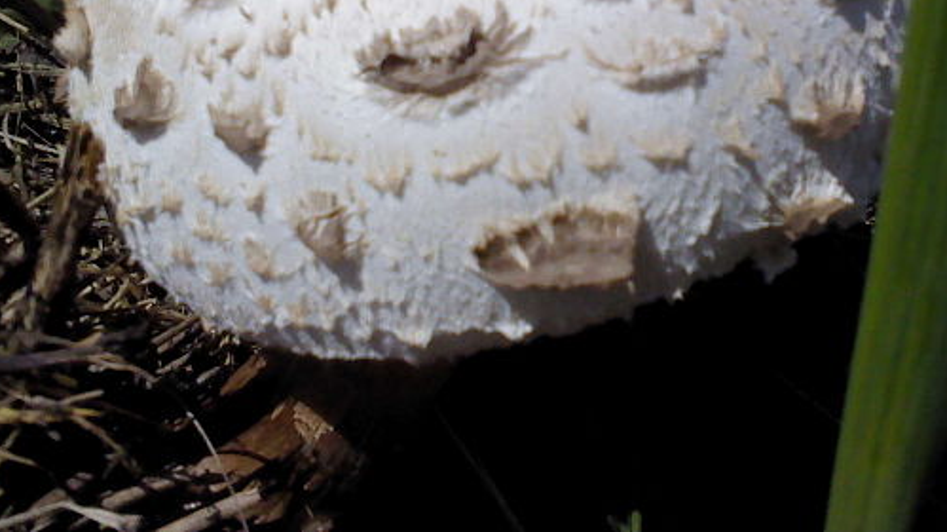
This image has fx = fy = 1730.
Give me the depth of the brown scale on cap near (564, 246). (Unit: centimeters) 20.0 cm.
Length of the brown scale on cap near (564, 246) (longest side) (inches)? I make the brown scale on cap near (564, 246) about 0.7 in.
